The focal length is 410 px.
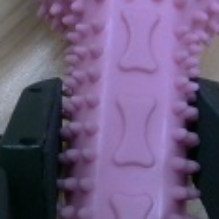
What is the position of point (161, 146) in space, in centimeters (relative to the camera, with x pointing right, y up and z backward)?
(1.0, -0.7, -8.4)

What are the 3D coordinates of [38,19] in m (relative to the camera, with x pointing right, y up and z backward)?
(-0.022, 0.028, -0.125)

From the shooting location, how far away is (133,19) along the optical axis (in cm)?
8.9

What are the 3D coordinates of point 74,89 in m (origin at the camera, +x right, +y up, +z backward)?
(-0.008, 0.004, -0.089)

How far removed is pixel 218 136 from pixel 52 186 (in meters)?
0.034

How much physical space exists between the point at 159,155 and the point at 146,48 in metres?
0.023

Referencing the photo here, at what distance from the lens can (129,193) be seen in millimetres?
81

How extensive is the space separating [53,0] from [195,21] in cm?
3.3

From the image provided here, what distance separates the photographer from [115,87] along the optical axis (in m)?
0.086

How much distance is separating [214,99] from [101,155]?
27mm

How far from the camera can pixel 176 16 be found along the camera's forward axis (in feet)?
0.296

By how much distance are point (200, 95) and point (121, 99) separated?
0.018m

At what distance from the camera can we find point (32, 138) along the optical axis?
0.075m

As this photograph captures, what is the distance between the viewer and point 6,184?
0.069 metres

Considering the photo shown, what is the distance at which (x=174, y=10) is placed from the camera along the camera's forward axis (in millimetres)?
90

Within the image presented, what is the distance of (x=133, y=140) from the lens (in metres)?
0.084

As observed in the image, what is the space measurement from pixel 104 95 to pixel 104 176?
0.017 metres

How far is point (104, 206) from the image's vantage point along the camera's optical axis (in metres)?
0.080
